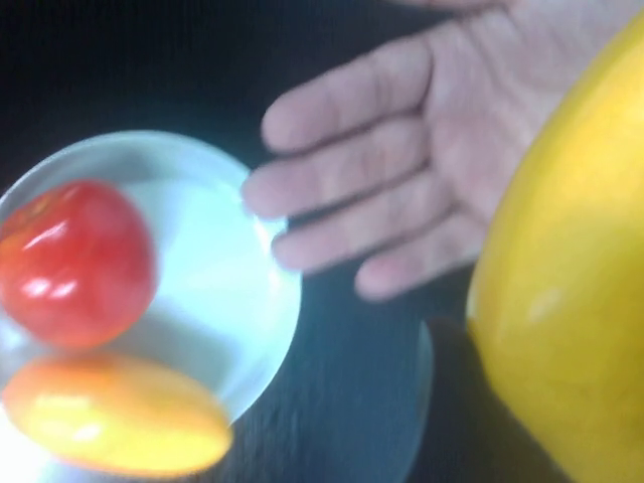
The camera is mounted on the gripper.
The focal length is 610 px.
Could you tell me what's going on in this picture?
An open hand reaches over a dark surface beside a pale round dish. A shiny red, rounded item and an orange-yellow oblong one sit at the dish. A large, smooth yellow shape fills much of the right side, and the view is a bit blurry.
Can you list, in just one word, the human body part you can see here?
Hand
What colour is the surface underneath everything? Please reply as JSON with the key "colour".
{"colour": "black"}
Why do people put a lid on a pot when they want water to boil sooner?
A lid traps heat and steam, so the water warms up faster.
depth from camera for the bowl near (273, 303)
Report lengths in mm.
Maybe 389 millimetres.
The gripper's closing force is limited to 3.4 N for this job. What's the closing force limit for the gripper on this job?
The gripper's closing force is limited to 3.4 N.
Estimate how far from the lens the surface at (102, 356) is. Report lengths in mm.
Maybe 323 millimetres.
